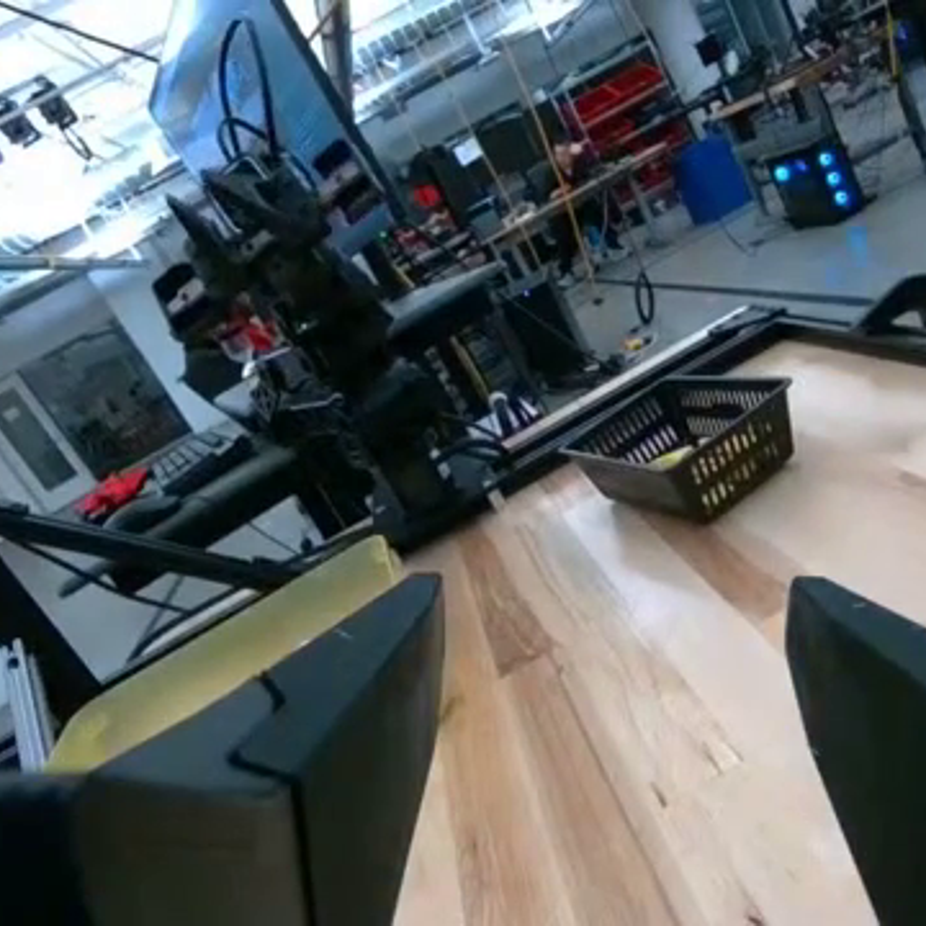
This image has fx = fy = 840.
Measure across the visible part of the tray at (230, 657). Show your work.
Actual size: about 26.5 cm
Edge pixels: (49, 761), (394, 556)
Size in the image = sqrt((394 - 49)^2 + (761 - 556)^2) = 401 px
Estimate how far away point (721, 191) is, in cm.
553.2
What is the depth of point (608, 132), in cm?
522.7
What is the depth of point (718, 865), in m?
0.30
